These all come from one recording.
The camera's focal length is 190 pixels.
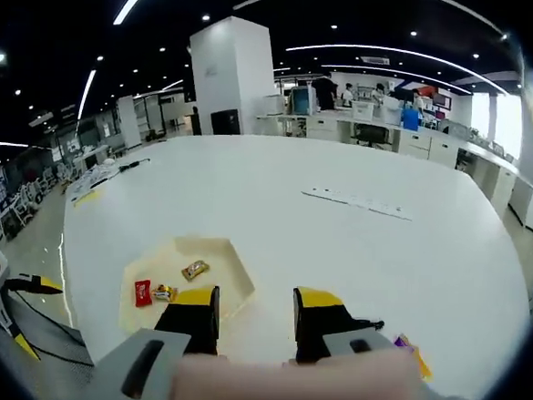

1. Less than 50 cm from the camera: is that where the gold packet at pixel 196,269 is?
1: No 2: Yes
2
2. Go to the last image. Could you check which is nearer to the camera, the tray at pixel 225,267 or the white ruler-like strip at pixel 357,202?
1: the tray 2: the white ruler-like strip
1
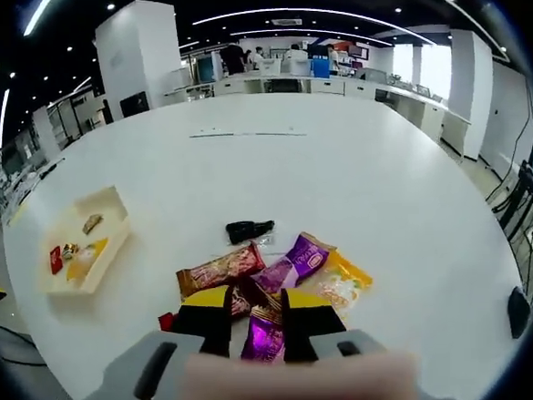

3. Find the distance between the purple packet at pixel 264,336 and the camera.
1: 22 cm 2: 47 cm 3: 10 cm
3
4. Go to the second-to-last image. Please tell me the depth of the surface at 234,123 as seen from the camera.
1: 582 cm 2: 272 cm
2
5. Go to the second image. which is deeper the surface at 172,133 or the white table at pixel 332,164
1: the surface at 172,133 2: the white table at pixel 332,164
1
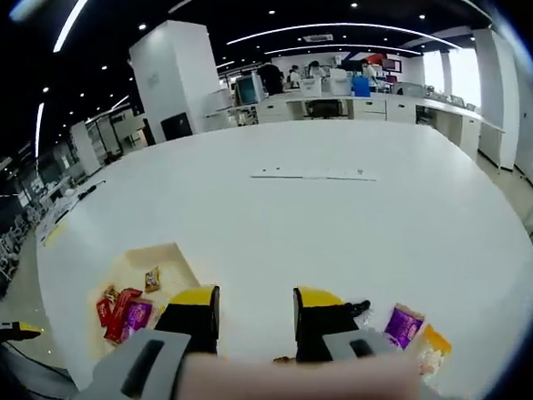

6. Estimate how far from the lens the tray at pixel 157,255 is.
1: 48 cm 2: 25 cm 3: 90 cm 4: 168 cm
2
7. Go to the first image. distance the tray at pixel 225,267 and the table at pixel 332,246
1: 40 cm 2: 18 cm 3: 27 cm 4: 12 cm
2
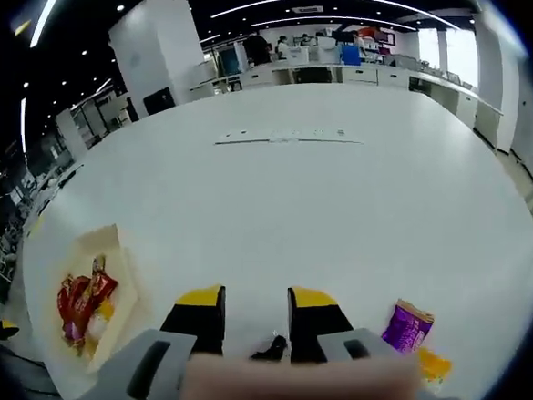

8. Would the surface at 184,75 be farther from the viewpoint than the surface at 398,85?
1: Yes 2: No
1
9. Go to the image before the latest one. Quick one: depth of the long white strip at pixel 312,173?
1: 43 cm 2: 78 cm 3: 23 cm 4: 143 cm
1
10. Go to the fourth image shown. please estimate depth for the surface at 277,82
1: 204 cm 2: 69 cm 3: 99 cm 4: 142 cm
1
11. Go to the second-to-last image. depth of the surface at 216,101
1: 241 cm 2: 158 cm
1
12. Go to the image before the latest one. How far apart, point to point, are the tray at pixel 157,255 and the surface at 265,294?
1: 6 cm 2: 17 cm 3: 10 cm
2
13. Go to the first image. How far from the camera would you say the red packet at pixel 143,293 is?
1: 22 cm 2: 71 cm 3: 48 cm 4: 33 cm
1
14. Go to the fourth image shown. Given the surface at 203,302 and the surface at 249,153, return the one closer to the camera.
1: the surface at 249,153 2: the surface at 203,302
2
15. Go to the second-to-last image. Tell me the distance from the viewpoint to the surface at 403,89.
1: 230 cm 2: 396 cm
1
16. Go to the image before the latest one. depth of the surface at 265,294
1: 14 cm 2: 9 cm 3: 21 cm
3
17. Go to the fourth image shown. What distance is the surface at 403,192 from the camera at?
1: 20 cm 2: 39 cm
1
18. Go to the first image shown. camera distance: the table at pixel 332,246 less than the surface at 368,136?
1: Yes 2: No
1
